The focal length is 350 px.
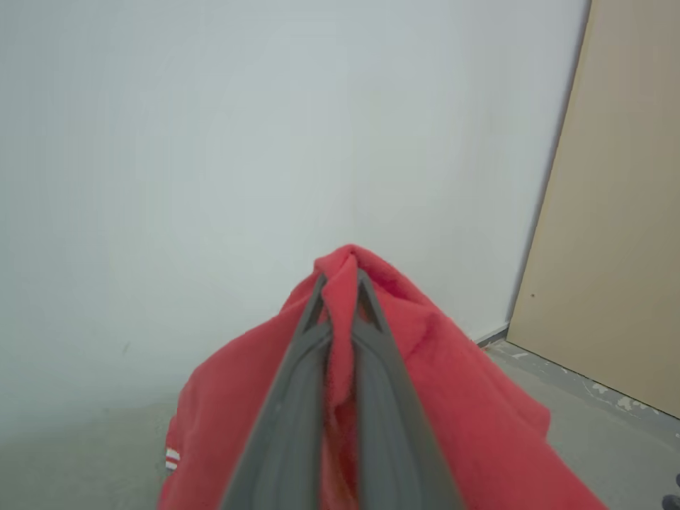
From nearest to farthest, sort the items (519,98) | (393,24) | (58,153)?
(58,153), (393,24), (519,98)

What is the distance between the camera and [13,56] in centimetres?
33.5

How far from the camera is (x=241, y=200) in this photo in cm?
52.5

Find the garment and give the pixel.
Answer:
[484, 425]

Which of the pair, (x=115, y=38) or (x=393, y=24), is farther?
(x=393, y=24)

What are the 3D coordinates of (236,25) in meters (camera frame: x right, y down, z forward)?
(-0.139, -0.310, 0.464)

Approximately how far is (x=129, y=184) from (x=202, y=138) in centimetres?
11.2

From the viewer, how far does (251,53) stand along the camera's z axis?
0.48m

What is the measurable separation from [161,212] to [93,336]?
18.9 centimetres

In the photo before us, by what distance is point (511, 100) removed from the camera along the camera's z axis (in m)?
0.89

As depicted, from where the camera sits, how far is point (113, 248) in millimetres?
432

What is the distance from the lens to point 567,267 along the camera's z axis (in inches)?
40.33

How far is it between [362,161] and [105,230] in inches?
16.99

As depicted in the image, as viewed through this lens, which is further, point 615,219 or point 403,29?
point 615,219

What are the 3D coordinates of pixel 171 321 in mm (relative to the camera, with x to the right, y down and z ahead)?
(-251, 100, 500)

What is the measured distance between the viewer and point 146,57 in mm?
409

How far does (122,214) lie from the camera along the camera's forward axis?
42.9 cm

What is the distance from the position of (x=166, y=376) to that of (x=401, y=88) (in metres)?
0.66
